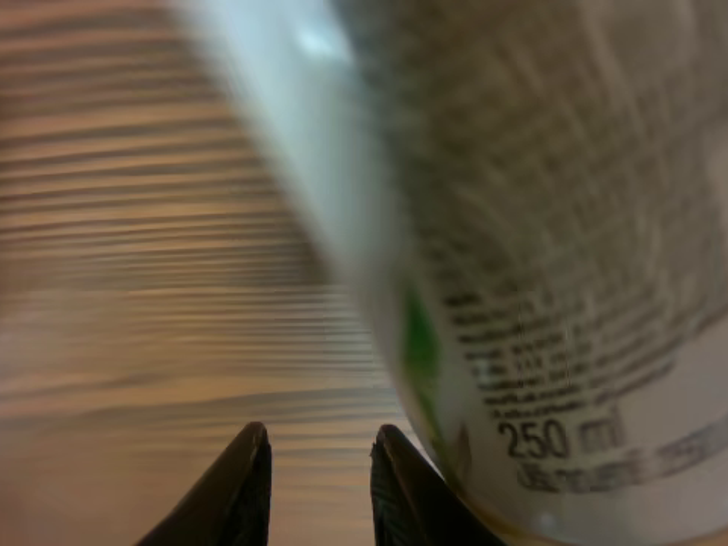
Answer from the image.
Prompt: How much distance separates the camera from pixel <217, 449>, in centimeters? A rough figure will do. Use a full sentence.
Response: Along the camera's viewing axis, pixel <217, 449> is 16 centimeters out.

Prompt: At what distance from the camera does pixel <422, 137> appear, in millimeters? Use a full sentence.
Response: From the lens, pixel <422, 137> is about 87 millimeters away.

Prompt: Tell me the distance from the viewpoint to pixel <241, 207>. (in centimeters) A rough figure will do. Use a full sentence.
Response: Along the camera's viewing axis, pixel <241, 207> is 10 centimeters out.

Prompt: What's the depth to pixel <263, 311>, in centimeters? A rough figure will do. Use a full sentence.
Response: Along the camera's viewing axis, pixel <263, 311> is 11 centimeters out.

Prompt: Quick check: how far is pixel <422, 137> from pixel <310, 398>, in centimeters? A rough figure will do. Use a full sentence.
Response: distance from pixel <422, 137> to pixel <310, 398> is roughly 8 centimeters

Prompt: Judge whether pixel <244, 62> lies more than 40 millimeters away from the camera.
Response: yes

